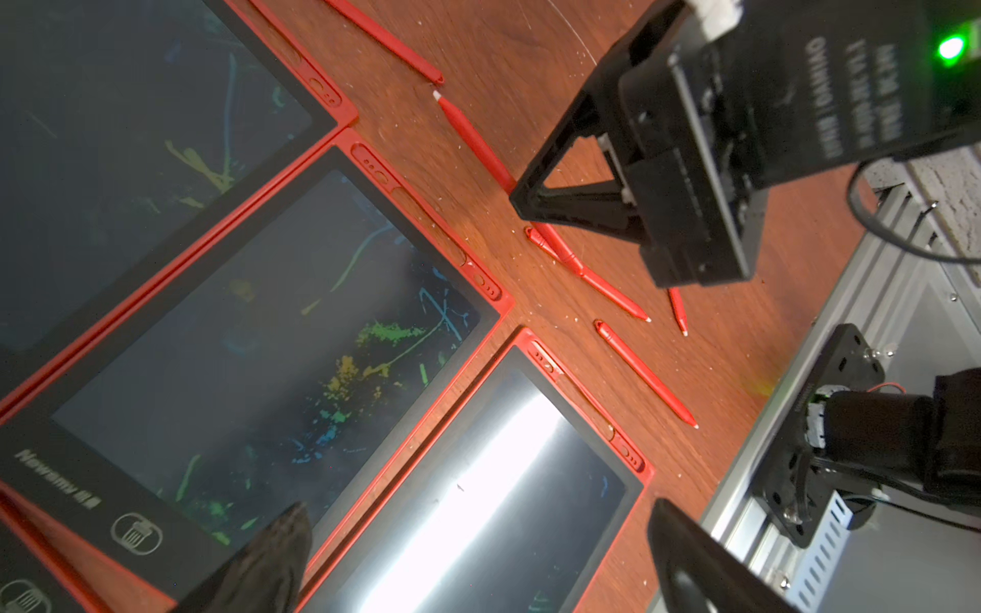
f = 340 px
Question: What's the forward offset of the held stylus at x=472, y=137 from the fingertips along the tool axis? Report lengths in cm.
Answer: 19.0 cm forward.

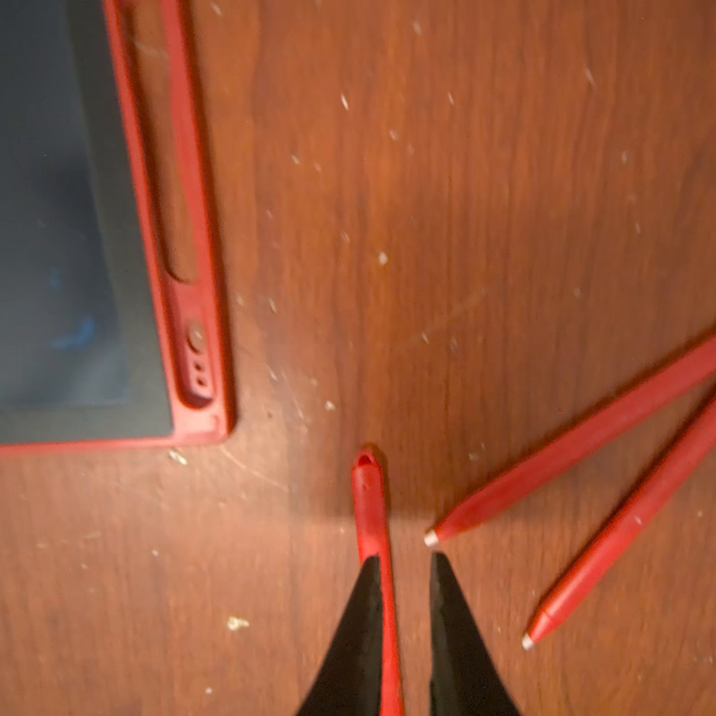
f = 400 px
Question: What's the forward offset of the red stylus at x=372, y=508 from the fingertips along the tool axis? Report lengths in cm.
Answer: 2.3 cm forward.

